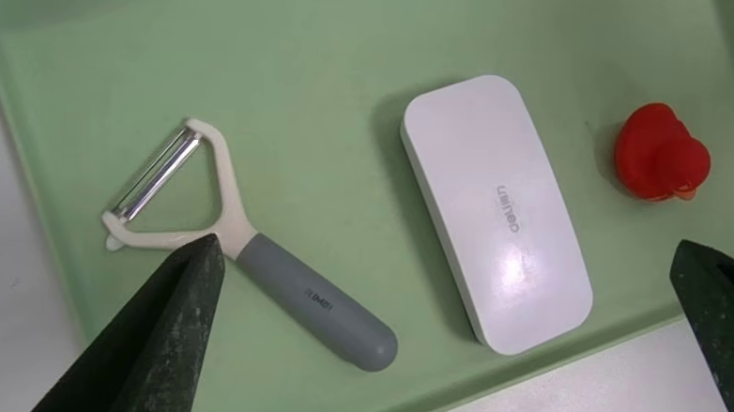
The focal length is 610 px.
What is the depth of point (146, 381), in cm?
8.3
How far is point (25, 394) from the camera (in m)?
0.264
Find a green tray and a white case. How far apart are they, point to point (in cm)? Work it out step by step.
Green tray: at (82, 46), depth ≈ 27.4 cm
White case: at (499, 210), depth ≈ 27.9 cm
Offset in the image plane ≈ 20.5 cm
Depth offset = 27.9 − 27.4 = 0.5 cm
Total distance = √(offset in the image plane² + depth offset²) = √(20.5² + 0.5²) = 20.5 cm
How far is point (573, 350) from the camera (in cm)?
32.0
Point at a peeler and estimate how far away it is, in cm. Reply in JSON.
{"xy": [251, 247], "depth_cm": 27.1}
